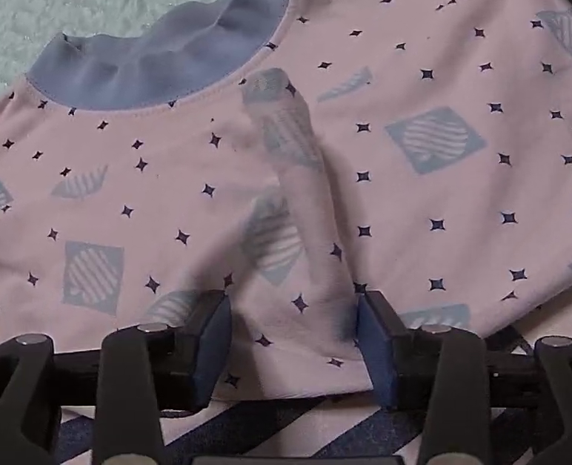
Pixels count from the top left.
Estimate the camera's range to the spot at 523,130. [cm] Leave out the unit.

17.5

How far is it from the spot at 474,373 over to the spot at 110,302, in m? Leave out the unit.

0.126

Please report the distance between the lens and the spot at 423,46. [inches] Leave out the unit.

8.0

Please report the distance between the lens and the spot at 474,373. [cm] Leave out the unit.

8.5

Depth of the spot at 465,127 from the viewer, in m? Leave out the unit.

0.180

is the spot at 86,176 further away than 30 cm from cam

No.

